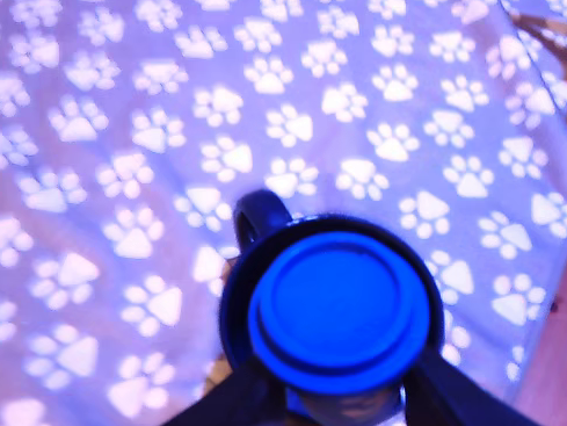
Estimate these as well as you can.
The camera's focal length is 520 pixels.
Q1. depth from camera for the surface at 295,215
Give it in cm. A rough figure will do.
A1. The depth is 31 cm.

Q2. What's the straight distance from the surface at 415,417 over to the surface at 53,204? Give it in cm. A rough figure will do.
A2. Straight line: 26 cm.

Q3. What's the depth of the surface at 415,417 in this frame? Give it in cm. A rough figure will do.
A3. About 10 cm.

